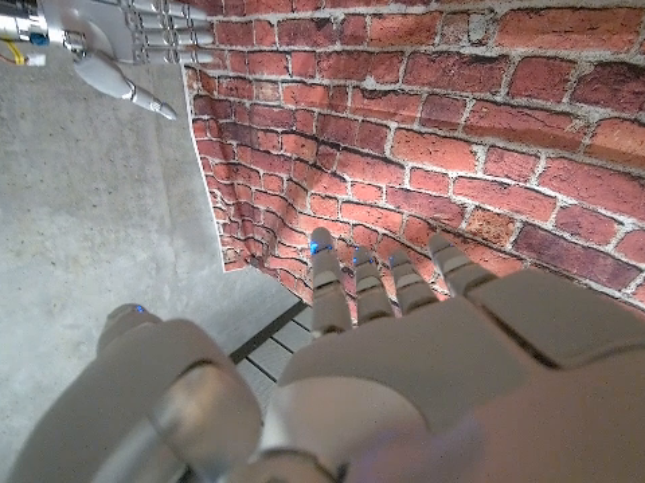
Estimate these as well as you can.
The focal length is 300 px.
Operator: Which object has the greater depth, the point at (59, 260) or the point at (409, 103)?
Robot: The point at (59, 260)
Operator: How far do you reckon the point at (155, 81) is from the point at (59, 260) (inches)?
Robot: 22.7 in
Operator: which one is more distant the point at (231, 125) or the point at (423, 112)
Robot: The point at (231, 125)
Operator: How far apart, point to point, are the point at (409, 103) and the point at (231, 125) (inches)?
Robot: 27.3 in
